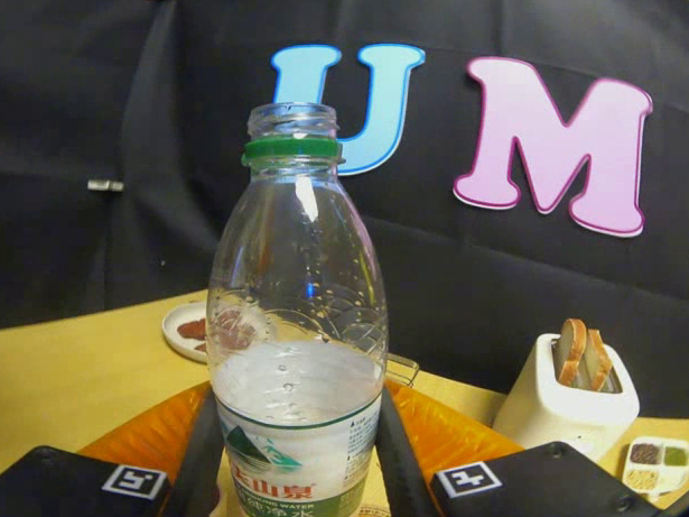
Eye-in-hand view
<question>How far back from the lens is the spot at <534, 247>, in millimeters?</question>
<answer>544mm</answer>
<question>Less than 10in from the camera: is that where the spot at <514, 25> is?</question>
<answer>No</answer>
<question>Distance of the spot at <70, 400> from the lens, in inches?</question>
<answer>12.5in</answer>
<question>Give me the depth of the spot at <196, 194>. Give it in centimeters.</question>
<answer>85.5cm</answer>
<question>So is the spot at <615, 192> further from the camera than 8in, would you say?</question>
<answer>Yes</answer>
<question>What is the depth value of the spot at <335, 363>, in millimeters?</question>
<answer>100mm</answer>
